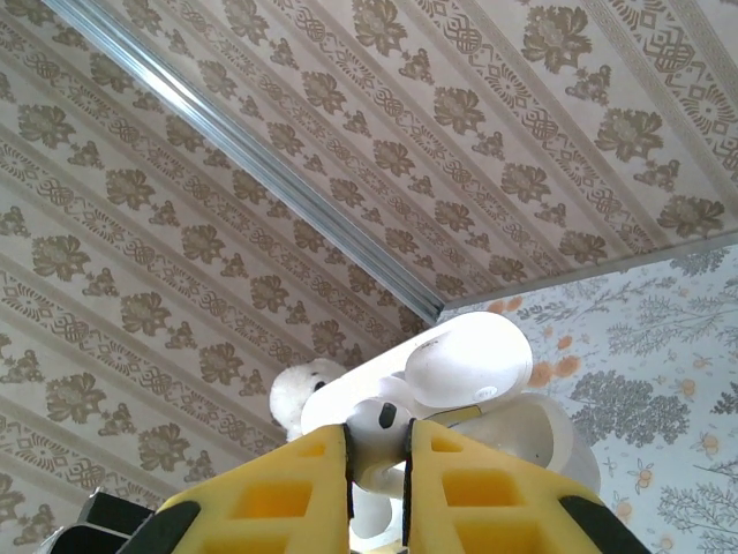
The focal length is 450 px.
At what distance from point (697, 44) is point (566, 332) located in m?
0.344

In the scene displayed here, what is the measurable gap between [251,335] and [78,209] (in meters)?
0.314

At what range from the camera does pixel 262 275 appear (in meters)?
0.775

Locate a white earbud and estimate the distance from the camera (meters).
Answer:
(377, 431), 0.087 meters

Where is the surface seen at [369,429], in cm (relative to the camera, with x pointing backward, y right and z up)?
(-8.7, -0.1, -3.0)

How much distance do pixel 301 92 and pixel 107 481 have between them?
60.0 centimetres

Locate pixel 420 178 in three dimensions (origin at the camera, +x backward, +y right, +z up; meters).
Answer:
(-0.686, 0.073, 0.149)

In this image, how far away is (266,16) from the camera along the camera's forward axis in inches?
22.57

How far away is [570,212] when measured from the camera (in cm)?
60.9

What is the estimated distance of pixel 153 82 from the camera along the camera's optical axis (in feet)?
2.388

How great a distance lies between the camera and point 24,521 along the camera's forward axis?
545 mm

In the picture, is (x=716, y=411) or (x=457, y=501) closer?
(x=457, y=501)

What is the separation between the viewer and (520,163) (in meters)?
0.581

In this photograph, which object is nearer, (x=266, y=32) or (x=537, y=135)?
(x=537, y=135)

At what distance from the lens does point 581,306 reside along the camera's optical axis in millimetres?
603

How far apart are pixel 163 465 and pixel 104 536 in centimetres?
58.1

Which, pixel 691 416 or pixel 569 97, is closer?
pixel 691 416

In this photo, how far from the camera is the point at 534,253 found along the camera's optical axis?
27.65 inches
